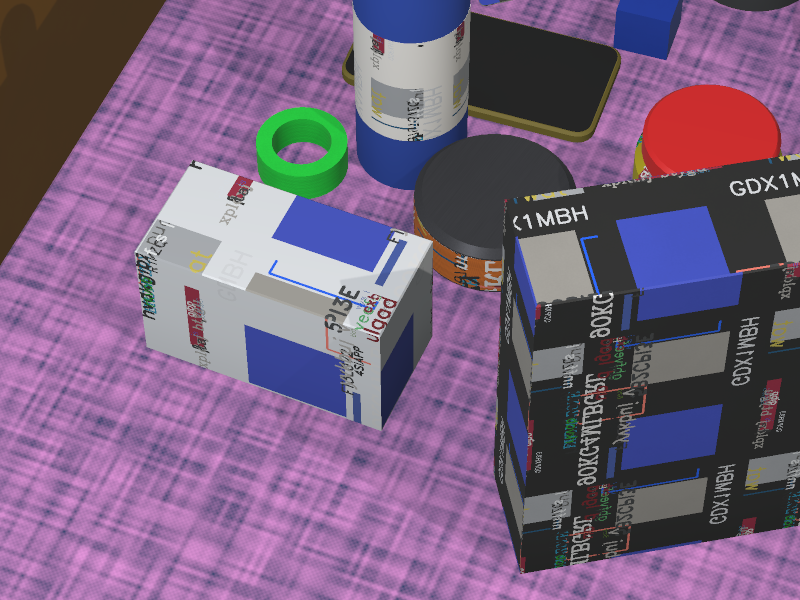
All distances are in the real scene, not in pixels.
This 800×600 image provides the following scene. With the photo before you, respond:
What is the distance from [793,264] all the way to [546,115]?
0.346 m

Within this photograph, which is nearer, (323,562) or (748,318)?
(748,318)

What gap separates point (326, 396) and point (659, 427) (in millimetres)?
199

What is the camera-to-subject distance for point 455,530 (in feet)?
4.368

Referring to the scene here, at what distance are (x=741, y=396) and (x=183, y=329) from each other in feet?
0.981

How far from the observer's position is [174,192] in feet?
4.457

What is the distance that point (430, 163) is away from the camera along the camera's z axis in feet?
4.687

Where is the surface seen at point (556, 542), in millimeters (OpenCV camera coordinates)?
(74, 115, 1299)

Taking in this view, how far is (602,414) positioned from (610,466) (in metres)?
0.044

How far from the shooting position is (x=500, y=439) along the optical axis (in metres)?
1.309

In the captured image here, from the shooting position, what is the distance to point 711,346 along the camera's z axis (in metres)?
1.195

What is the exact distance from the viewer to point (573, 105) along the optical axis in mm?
1488

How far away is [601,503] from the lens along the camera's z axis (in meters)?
1.279

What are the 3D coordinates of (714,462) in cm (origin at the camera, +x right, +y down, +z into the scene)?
(14.6, 7.6, 127.1)

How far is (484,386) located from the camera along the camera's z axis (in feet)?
4.540

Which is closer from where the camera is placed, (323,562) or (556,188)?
(323,562)

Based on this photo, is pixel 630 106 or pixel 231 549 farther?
pixel 630 106

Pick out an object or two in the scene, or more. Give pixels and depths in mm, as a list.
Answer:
- cube (647, 26): 1503 mm
- box (286, 293): 1320 mm
